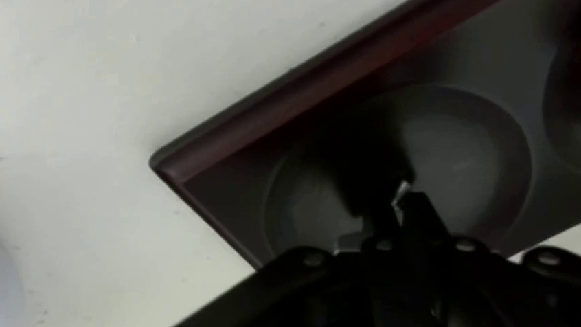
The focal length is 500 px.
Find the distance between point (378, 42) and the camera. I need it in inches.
5.2

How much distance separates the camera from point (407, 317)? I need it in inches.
3.6

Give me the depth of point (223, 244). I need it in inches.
7.1

